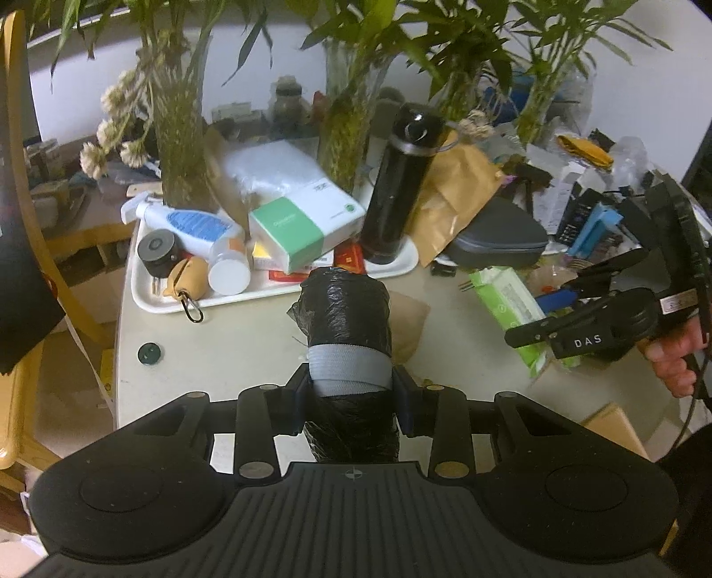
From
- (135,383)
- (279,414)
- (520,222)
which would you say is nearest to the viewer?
(279,414)

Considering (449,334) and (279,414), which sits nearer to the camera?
(279,414)

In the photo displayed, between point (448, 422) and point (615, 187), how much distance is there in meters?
0.95

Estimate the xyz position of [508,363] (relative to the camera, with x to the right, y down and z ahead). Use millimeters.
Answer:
(224, 96, 431)

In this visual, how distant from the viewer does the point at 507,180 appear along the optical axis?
0.62 m

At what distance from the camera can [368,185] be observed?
0.63m

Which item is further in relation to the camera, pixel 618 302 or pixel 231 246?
pixel 231 246

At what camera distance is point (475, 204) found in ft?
1.46

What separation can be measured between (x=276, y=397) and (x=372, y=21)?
352mm

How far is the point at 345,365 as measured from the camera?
0.12m

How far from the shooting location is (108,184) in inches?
21.12

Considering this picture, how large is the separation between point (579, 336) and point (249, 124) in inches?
32.44

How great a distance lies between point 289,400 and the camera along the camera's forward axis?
10.4 centimetres

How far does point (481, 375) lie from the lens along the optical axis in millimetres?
412

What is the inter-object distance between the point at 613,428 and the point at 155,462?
12.88 inches

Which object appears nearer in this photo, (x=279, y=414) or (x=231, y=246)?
(x=279, y=414)

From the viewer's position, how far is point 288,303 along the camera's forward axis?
0.43m

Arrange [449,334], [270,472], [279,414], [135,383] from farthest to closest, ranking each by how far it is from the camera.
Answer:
[449,334]
[135,383]
[279,414]
[270,472]

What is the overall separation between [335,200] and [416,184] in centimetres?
11.0

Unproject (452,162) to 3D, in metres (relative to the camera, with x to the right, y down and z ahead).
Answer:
(0.160, -0.214, 0.485)

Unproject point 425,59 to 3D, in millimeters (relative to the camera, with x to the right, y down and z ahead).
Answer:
(93, -302, 336)

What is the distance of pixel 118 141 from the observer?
186mm

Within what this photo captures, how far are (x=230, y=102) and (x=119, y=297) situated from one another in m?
0.63
